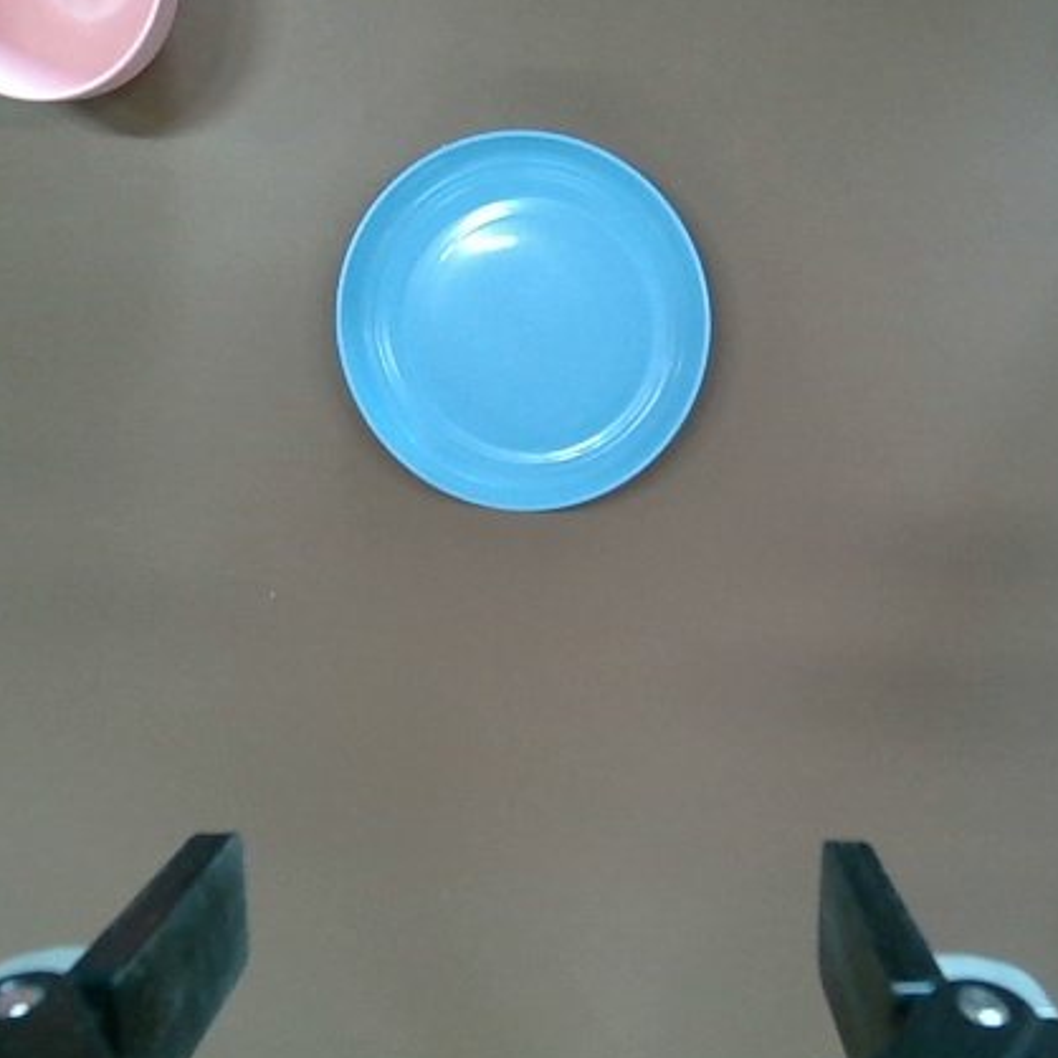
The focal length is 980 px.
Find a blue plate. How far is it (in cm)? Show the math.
Pixel: (525, 312)
Edges: (523, 132), (523, 510)
Span in the image = 510 - 132 = 378 px
Actual span ~ 19.9 cm
Distance from the camera = focal length * actual span / span in the image = 980 * 19.9 / 378 = 51.6 cm
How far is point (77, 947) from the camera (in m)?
0.63
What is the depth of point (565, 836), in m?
0.60
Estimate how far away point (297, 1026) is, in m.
0.64
